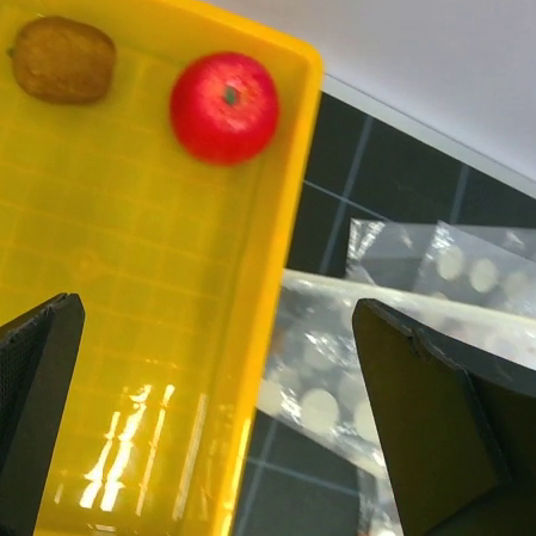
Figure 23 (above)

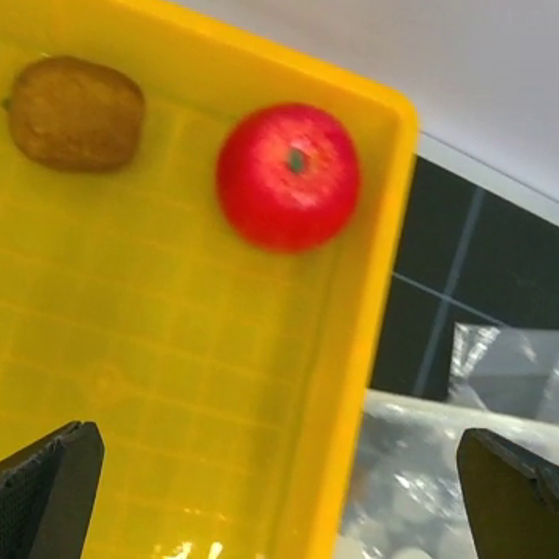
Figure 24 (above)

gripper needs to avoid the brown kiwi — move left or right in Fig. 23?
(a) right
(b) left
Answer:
(a) right
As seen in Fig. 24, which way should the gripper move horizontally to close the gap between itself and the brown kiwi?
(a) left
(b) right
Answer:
(a) left
